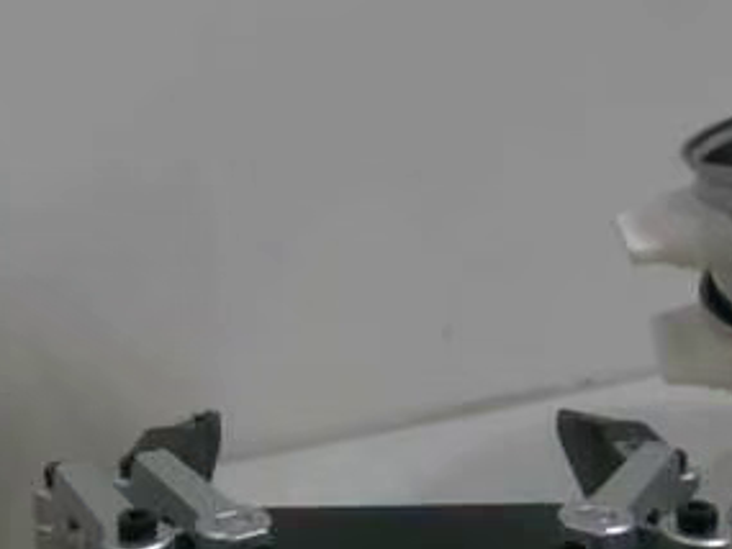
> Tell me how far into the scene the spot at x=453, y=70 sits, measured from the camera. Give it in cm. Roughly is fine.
Somewhere near 68 centimeters.
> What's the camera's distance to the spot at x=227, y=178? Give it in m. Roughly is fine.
Somewhere near 0.72 meters.
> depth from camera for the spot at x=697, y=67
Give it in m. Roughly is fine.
0.66 meters or so.
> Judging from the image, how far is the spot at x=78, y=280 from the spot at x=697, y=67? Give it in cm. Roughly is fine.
Close to 56 centimeters.
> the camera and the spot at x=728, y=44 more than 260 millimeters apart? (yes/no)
yes
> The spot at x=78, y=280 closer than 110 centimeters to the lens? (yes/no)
yes
